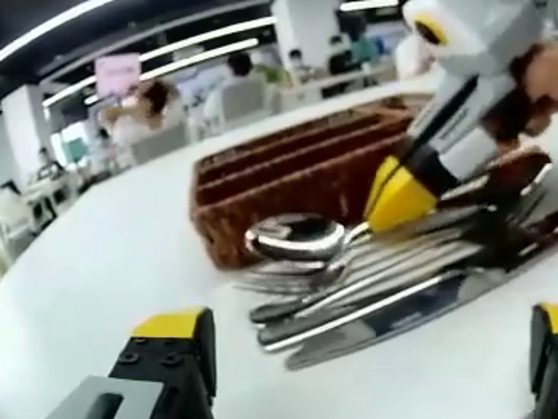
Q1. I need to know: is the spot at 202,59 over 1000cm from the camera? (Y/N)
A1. N

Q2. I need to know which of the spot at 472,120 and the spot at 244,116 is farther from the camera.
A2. the spot at 244,116

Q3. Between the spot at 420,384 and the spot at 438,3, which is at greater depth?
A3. the spot at 438,3

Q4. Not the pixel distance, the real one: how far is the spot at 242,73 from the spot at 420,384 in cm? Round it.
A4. 256cm

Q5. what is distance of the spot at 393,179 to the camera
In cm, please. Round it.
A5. 20cm

